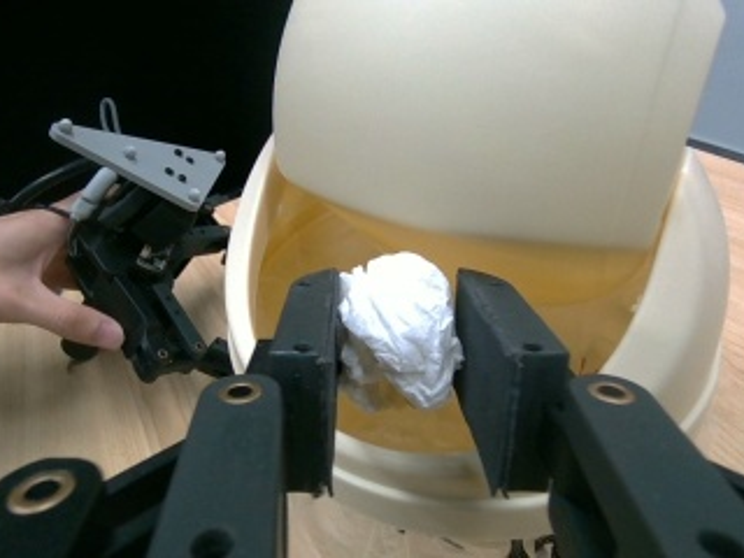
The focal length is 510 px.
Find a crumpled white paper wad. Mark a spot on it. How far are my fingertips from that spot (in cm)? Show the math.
Where the fingertips would meet: pixel (394, 308), depth ≈ 11.2 cm
Crumpled white paper wad: pixel (398, 326), depth ≈ 9.1 cm
Ahead = object depth - fingertip depth = 9.1 - 11.2 = -2.1 cm
Right of the fingertips ≈ -0.1 cm
Down from the fingertips ≈ 0.2 cm
Distance = √(ahead² + right² + down²) = √((-2.1)² + (-0.1)² + 0.2²) = 2.1 cm
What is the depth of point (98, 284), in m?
0.268
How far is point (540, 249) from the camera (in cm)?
9.5
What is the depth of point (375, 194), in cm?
10.6
